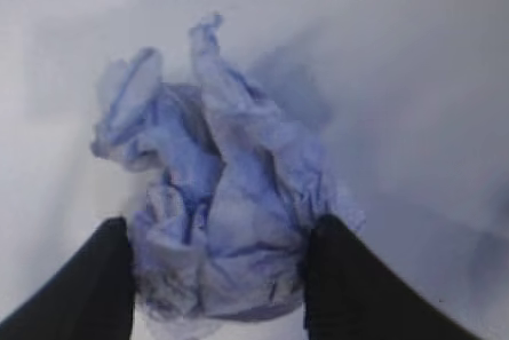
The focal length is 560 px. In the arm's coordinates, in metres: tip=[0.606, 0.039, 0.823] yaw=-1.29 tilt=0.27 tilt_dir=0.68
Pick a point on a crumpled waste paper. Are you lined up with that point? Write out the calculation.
Crumpled waste paper: at (219, 205)
Going straight down, the gripper lands at: (216, 233)
Error right in the picture ≈ 0.001 m
Error up in the picture ≈ 0.009 m
Picture right, in the arm's axes = (cos(yaw), sin(yaw)) = (cos(-1.29), sin(-1.29)) = (0.277, -0.961)
Picture up, in the arm's axes = (-sin(yaw), cos(yaw)) = (0.961, 0.277)
Move = error right * picture right + error up * picture up = 0.001 * (0.277, -0.961) + 0.009 * (0.961, 0.277) = (0.009, 0.002) m
Goal = tip + move = (0.606, 0.039) + (0.009, 0.002) = (0.615, 0.041) m
Length of the move = sqrt(0.009^2 + 0.002^2) = 0.009 m
Lined up (within 0.02 m)? 0.009 < 0.02, so yes
